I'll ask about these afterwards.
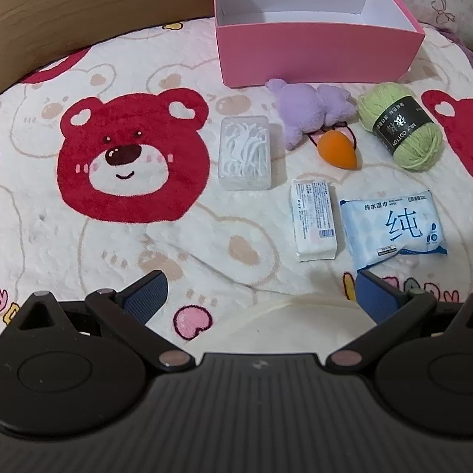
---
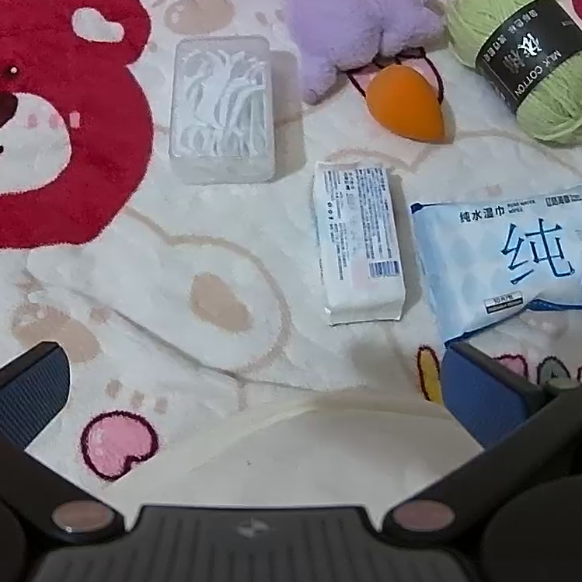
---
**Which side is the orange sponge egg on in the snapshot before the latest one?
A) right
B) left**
A)

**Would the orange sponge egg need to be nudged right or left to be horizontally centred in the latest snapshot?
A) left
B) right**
A)

